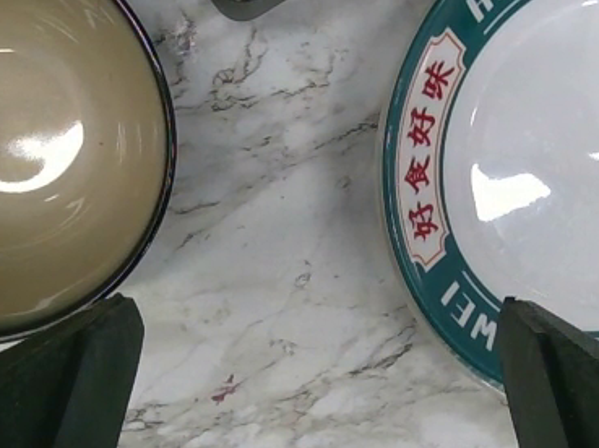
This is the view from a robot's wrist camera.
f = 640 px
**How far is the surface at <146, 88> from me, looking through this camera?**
Along the camera's viewing axis, the surface at <146, 88> is 19.5 cm out.

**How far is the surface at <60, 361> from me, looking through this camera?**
Along the camera's viewing axis, the surface at <60, 361> is 11.3 cm out.

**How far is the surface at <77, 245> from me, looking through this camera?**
Along the camera's viewing axis, the surface at <77, 245> is 22.0 cm out.

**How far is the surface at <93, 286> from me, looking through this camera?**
Along the camera's viewing axis, the surface at <93, 286> is 19.9 cm out.

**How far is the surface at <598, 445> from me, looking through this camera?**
Along the camera's viewing axis, the surface at <598, 445> is 9.3 cm out.

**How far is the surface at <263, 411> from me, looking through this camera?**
Along the camera's viewing axis, the surface at <263, 411> is 28.0 cm out.

